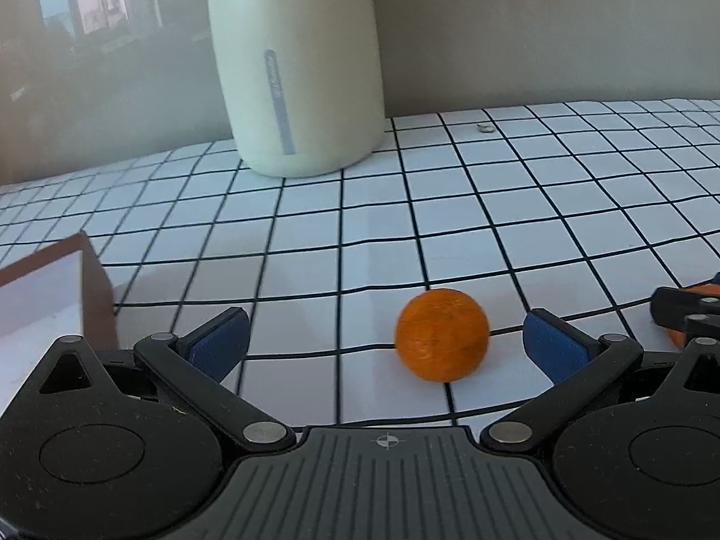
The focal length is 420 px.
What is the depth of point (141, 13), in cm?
33.8
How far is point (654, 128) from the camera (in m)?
0.349
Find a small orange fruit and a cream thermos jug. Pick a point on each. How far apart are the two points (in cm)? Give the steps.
Small orange fruit: at (442, 333), depth ≈ 15.3 cm
Cream thermos jug: at (290, 1), depth ≈ 24.8 cm
Difference in the image plane ≈ 20.3 cm
Depth difference = 24.8 − 15.3 = 9.5 cm
Straight-line distance = √(difference in the image plane² + depth difference²) = √(20.3² + 9.5²) = 22.4 cm
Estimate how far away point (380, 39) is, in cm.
37.8
